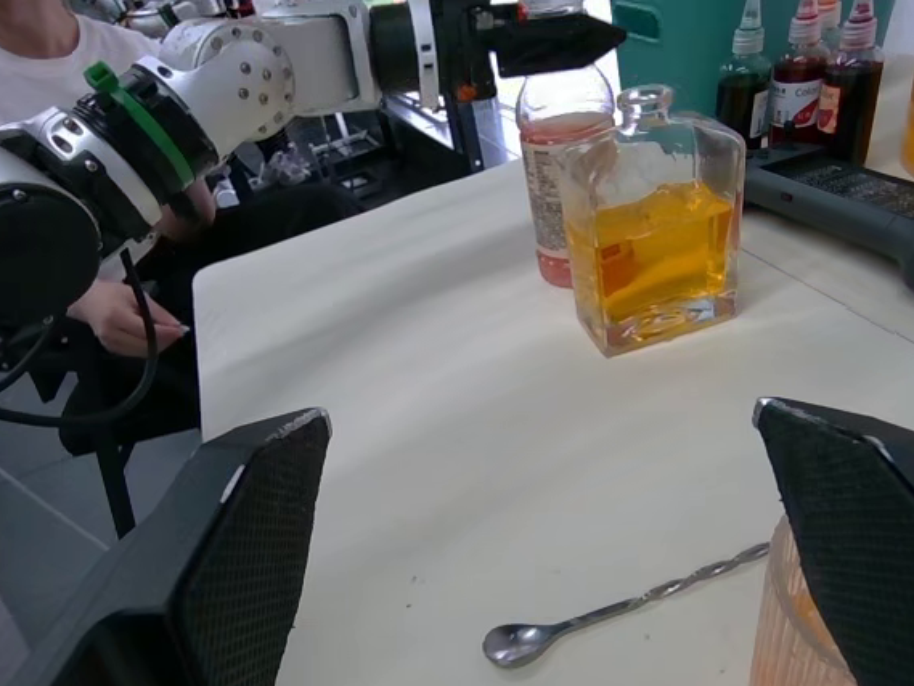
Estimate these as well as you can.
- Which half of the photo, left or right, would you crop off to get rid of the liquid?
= right
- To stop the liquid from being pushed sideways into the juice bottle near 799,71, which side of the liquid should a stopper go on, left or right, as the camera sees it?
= right
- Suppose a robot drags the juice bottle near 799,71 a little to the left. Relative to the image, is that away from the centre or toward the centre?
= toward the centre
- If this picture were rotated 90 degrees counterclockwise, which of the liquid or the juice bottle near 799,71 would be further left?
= the juice bottle
